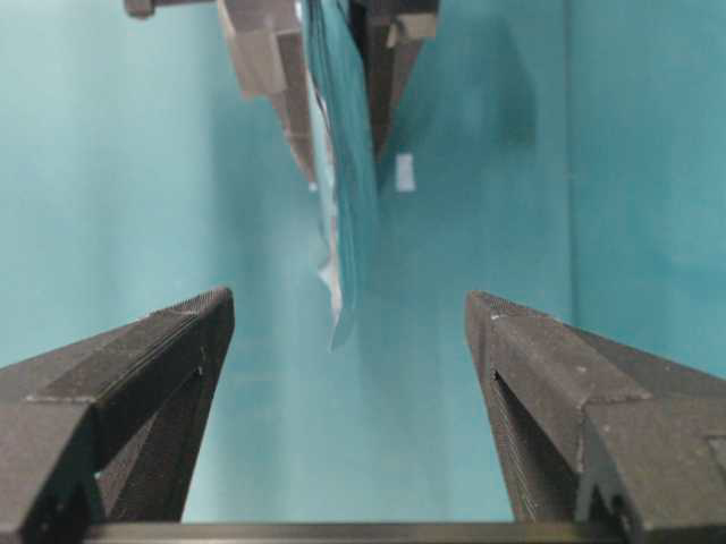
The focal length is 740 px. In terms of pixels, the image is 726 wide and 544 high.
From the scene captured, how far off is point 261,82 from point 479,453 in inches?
8.64

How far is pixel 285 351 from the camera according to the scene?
14.50 inches

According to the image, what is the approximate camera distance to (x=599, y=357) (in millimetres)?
105

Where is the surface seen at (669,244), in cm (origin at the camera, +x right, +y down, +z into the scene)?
(16.3, -2.0, 38.5)

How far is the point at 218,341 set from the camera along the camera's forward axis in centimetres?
14.9

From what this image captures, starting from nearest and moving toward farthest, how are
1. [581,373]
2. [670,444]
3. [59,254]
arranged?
[670,444], [581,373], [59,254]

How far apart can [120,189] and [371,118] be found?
137mm

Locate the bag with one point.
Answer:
[347,159]

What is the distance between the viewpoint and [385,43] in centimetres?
26.9

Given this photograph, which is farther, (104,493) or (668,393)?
(104,493)

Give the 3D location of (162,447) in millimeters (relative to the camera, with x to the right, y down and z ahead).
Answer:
(-33, 28, 124)

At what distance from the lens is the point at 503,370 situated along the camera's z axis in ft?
0.428

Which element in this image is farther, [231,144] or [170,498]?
[231,144]

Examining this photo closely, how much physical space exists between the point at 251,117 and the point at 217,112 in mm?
17

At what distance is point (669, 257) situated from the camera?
38.5 centimetres

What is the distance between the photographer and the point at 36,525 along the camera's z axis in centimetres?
8.0

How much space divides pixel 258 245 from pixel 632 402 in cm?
29.0

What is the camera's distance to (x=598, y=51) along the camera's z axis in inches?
14.78
